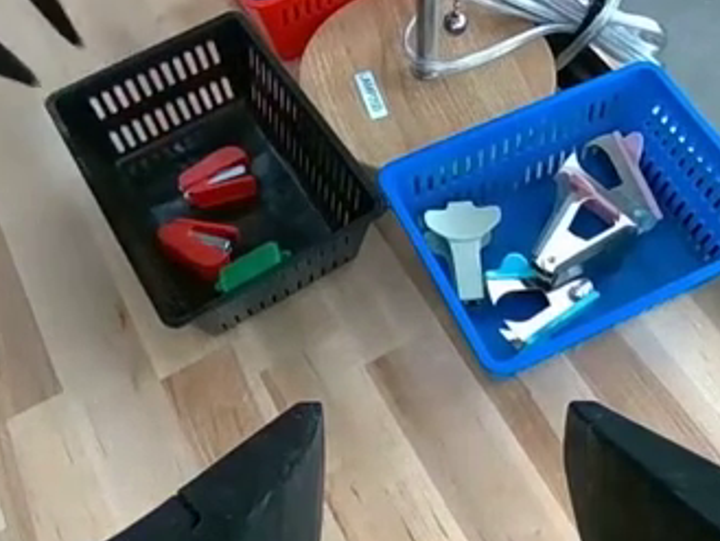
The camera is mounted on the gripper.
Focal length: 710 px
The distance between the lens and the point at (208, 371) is 35.2 centimeters.
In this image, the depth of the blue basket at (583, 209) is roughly 36.5 centimeters.
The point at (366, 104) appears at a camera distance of 38.2 centimeters.
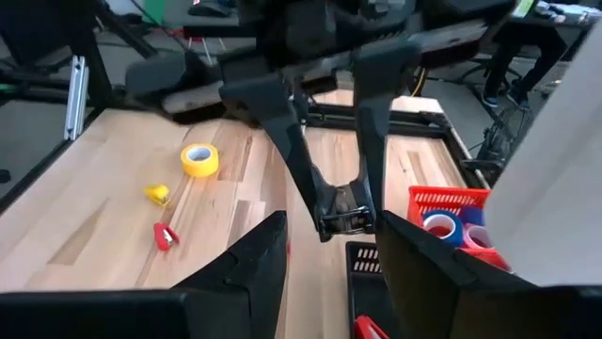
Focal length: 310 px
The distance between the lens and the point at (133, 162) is 52.5 centimeters.
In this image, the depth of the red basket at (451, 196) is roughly 47.3 centimeters.
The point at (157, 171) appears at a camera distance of 51.4 centimeters.
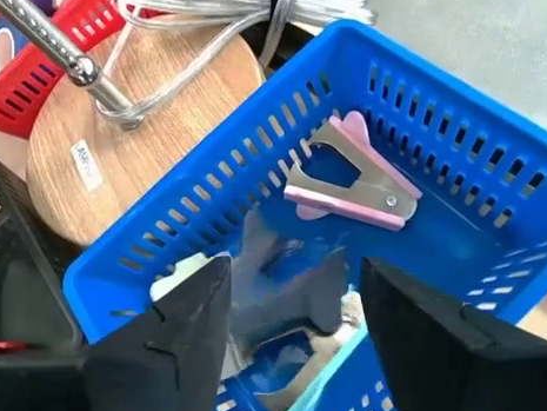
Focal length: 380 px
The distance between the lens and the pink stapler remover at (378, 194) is 16.2 centimeters.
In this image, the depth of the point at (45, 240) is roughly 17.6 centimeters.
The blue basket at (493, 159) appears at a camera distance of 13.3 centimeters.
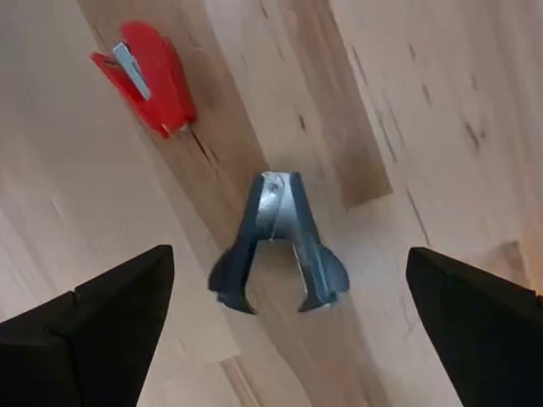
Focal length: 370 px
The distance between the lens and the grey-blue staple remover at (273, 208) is 14.2 centimeters.
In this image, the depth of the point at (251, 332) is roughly 16.8 centimeters.
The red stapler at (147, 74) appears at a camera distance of 13.1 centimeters.
